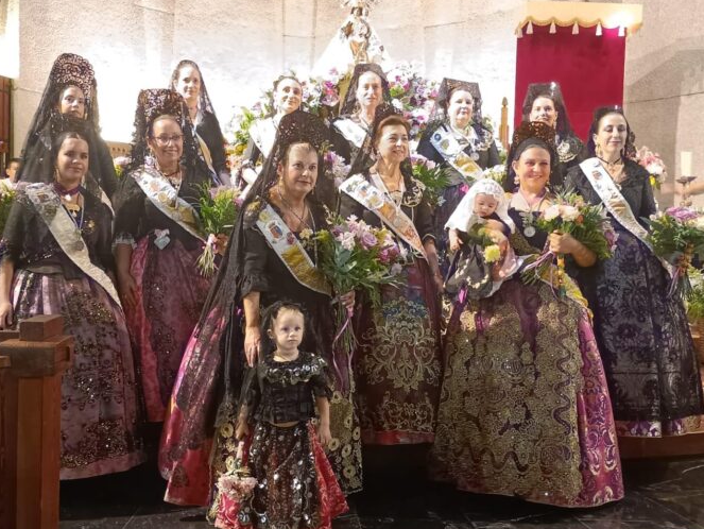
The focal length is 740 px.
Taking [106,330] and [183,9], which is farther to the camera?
[183,9]

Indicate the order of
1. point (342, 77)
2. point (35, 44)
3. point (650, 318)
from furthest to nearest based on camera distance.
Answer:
point (35, 44) → point (342, 77) → point (650, 318)

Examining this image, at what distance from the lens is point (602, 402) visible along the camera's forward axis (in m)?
3.44

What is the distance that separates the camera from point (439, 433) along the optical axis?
3.61 meters

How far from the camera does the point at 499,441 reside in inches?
135

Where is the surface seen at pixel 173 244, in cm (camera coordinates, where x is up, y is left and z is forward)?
(10, 92, 380)

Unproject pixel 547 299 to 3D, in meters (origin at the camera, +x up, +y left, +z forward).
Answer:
(-0.16, -0.90, 3.44)

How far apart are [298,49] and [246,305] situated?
26.4 ft

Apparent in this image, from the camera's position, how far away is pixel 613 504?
3531mm

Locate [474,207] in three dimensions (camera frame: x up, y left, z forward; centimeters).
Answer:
(26, -57, 345)

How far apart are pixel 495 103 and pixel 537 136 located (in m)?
6.01

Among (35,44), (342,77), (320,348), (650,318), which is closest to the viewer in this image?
(320,348)

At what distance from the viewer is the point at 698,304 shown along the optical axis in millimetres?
5590

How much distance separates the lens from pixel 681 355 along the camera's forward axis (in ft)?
13.0

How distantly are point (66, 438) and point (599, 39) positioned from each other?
647 cm

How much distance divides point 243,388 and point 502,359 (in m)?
1.21

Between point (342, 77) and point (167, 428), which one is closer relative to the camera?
point (167, 428)

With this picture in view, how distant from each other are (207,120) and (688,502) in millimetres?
3275

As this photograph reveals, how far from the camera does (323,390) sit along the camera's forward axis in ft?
9.87

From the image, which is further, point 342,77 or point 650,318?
point 342,77

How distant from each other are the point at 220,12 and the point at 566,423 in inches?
321

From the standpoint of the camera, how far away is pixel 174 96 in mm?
3740

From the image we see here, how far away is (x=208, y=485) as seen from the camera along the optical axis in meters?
3.26
